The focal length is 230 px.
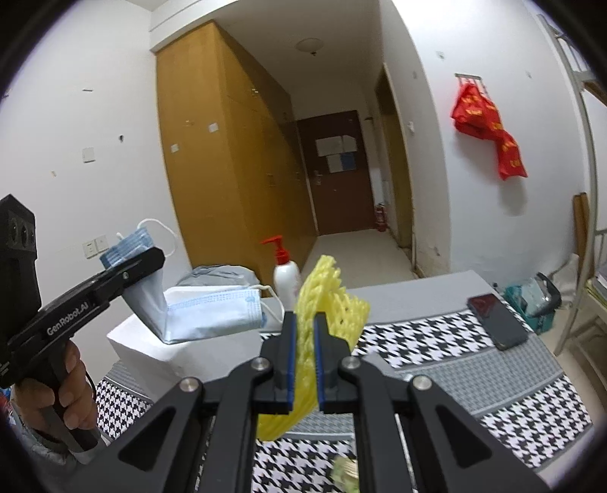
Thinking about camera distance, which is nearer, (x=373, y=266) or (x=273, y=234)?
(x=273, y=234)

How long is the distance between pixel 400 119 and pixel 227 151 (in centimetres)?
146.7

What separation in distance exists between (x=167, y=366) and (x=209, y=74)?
176.1 centimetres

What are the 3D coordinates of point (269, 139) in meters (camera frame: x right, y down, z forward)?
(-0.341, -1.186, 2.102)

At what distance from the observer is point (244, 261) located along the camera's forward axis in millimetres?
1607

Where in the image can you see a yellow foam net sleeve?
[326, 299]

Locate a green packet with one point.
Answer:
[345, 470]

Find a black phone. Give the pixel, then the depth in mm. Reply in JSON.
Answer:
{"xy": [497, 321], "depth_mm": 309}

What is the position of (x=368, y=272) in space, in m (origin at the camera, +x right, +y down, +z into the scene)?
(0.675, 0.146, 2.367)

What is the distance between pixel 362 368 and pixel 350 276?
2343mm

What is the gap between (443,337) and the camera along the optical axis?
1.130ft

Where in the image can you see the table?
[493, 379]

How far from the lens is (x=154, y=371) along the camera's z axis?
0.212m

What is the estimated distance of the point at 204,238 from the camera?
1597 mm

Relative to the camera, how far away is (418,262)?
2.032 m

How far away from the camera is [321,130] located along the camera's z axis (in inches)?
134.33

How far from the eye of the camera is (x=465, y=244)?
1.167m

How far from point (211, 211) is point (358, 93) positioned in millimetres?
3231

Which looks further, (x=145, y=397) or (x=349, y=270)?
(x=349, y=270)

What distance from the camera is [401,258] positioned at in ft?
8.188
